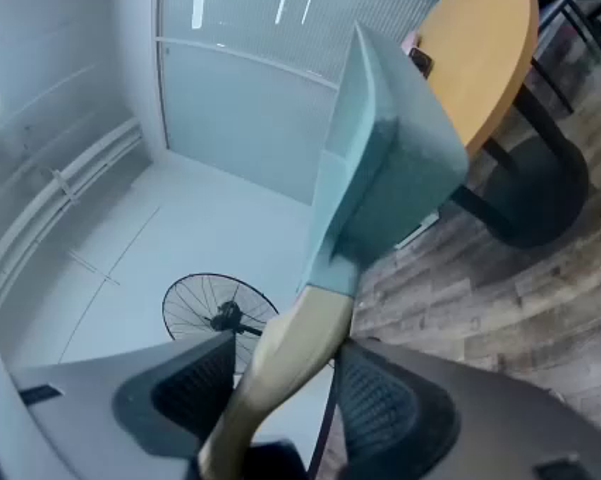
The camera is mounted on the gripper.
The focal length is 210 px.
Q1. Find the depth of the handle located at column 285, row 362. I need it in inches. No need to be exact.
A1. approx. 3 in

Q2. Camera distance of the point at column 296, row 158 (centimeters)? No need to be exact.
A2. approx. 168 cm

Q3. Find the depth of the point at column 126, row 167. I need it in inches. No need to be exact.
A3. approx. 72 in

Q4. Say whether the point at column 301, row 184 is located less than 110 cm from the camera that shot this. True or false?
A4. false

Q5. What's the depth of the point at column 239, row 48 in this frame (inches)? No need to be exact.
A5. approx. 41 in

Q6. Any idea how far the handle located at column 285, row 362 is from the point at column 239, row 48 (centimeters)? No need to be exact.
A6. approx. 165 cm

